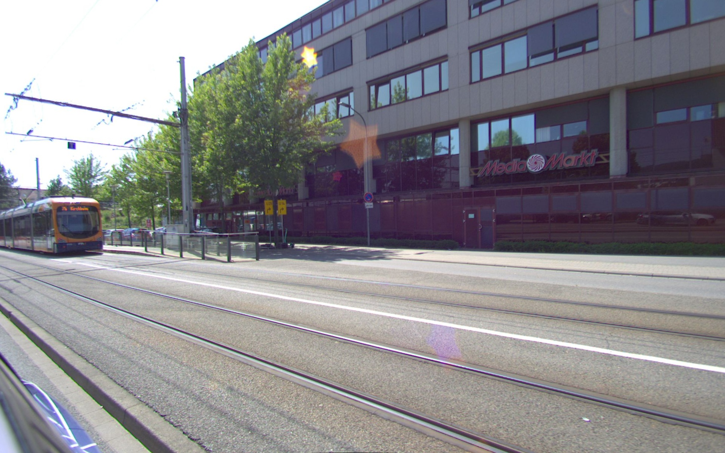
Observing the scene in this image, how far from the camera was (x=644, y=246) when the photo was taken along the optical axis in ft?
49.2

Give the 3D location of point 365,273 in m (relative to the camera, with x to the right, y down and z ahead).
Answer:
(0.22, 1.19, 9.66)

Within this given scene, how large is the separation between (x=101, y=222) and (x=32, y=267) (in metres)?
6.04

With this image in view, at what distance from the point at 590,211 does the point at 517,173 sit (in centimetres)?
474

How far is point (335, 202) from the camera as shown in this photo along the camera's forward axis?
26.8m

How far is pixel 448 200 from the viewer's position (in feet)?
69.4

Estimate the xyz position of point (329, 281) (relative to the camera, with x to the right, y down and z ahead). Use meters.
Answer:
(-0.64, 1.25, 8.66)

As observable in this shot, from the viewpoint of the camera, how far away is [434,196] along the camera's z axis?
21.7 meters

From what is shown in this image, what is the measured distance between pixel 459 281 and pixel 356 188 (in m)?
21.4

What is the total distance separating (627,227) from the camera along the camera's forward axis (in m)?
15.9

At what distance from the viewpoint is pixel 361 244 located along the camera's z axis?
24.4m

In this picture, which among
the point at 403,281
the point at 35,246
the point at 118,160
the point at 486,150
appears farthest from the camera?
the point at 118,160

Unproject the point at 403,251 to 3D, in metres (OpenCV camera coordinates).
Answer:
(2.39, 1.33, 19.49)

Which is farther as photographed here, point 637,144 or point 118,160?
point 118,160

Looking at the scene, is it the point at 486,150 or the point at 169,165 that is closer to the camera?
the point at 486,150

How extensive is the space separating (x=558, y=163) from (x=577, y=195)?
7.96ft

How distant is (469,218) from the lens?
20.4 m

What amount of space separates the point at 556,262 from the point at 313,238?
59.8ft

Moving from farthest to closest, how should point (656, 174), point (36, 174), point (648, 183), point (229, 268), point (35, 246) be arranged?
point (36, 174), point (35, 246), point (656, 174), point (648, 183), point (229, 268)

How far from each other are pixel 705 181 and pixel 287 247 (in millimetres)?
20101

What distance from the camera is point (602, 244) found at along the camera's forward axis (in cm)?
1617

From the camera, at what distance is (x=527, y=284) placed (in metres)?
7.07

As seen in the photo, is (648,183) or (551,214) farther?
(551,214)
